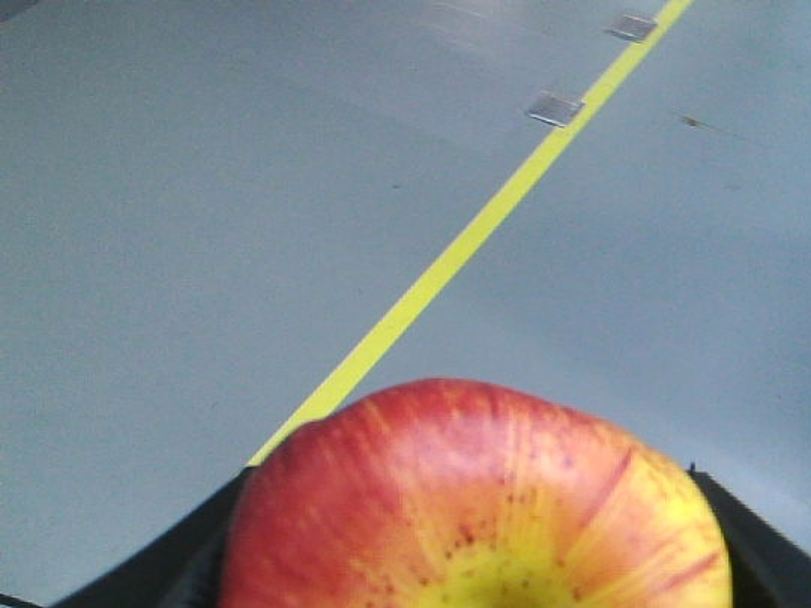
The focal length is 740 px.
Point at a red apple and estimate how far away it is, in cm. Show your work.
Pixel: (455, 548)
Edge pixels: (227, 550), (724, 550)
Size in pixels = 724 − 227 = 497 px
Actual size ≈ 6.3 cm
Depth = focal length × actual size / size in pixels = 740 × 6.3 / 497 = 9.4 cm
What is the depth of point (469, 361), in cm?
141.8
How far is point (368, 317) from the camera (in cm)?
149.5
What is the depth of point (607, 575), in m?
0.092
